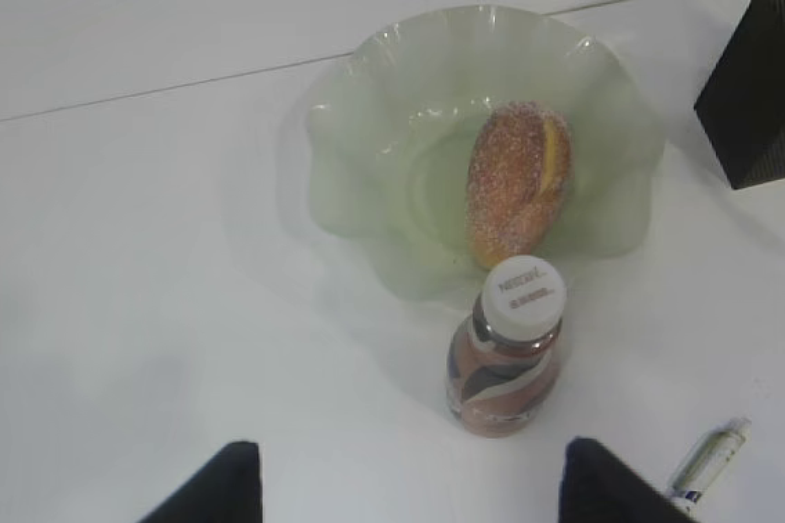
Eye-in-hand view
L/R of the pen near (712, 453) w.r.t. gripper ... right
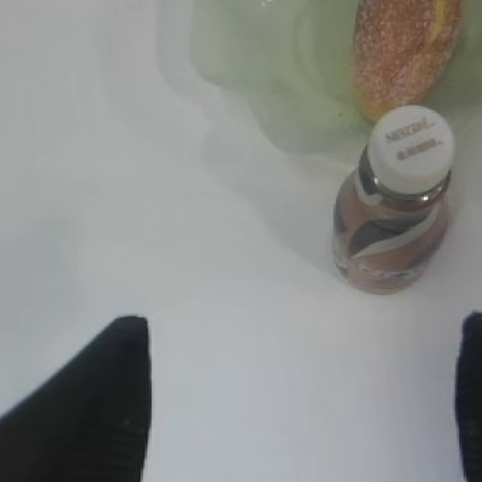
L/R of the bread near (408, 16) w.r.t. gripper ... right
